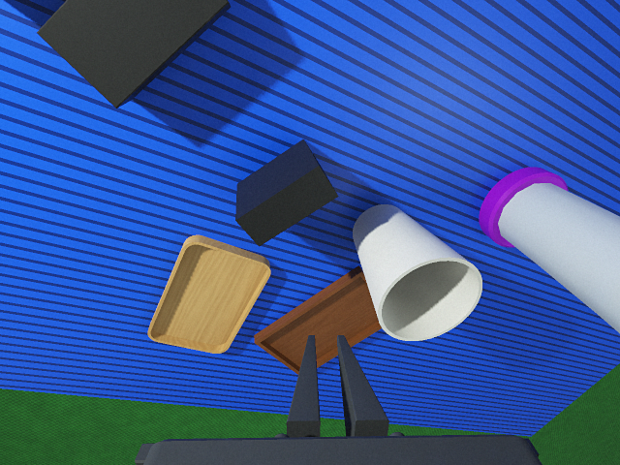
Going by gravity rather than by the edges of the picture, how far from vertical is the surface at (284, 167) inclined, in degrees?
0 deg
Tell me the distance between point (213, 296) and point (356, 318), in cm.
17.6cm
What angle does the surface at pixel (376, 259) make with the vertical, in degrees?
6 deg
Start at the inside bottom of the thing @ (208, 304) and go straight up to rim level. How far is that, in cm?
1.0cm
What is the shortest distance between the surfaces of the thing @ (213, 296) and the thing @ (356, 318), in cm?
2.5cm
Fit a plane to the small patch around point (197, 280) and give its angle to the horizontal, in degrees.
0 deg
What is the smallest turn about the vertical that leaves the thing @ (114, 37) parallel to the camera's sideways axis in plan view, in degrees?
36 deg
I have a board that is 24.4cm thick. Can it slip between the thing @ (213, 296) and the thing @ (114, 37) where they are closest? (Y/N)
N
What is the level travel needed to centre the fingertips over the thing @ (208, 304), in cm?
14.8cm
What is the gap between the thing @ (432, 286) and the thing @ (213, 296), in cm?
9.1cm
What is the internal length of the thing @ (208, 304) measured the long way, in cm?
13.4cm
